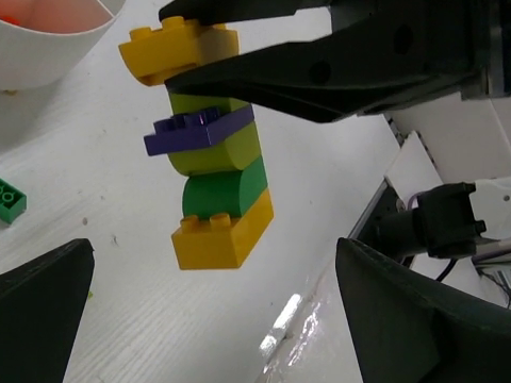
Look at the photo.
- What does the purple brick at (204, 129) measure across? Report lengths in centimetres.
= 1.5
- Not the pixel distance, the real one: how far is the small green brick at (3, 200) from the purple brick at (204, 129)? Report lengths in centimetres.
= 16.3
